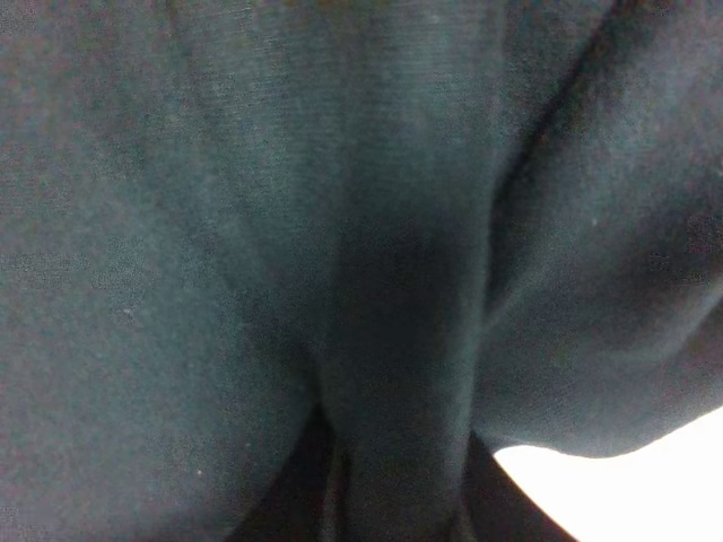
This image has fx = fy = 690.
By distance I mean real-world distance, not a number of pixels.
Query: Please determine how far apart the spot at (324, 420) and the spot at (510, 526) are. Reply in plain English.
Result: Approximately 34 mm.
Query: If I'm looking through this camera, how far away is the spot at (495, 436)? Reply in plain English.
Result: It's 123 mm away.
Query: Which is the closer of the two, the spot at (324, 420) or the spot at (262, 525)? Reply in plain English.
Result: The closer one is the spot at (262, 525).
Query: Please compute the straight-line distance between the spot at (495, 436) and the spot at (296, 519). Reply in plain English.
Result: That's roughly 50 mm.
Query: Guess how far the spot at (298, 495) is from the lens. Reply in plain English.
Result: I'd say 90 mm.
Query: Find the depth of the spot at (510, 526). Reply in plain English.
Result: Roughly 85 mm.
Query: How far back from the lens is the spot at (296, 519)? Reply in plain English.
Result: The camera is 85 mm from the spot at (296, 519).
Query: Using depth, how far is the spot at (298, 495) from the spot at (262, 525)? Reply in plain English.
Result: Somewhere around 8 mm.
